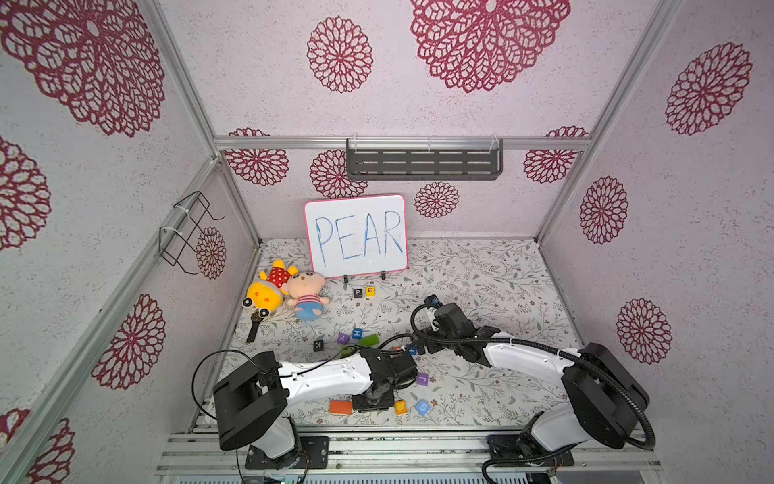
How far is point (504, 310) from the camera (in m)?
1.024
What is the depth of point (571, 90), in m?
0.847
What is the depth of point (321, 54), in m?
0.779
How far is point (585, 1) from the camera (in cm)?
70.3
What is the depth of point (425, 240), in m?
1.248
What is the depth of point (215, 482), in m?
0.722
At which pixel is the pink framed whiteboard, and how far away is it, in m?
(358, 235), 1.062 m
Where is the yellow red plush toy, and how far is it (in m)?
(265, 295), 0.984 m
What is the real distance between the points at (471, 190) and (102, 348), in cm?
110.7
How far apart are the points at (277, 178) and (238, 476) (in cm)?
88.5
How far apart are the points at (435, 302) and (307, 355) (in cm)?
43.3
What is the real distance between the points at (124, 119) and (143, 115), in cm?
5.9
